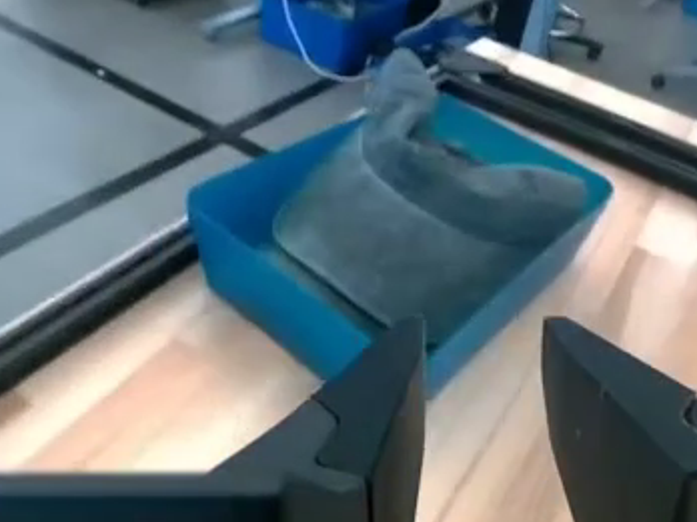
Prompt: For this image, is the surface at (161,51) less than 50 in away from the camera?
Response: No

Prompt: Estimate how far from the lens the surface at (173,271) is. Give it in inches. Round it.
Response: Roughly 17 in

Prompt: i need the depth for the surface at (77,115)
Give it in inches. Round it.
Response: Roughly 86 in

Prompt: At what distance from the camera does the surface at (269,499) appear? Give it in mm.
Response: Roughly 37 mm

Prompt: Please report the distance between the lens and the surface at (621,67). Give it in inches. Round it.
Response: Roughly 115 in

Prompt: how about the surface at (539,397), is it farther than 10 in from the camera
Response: Yes

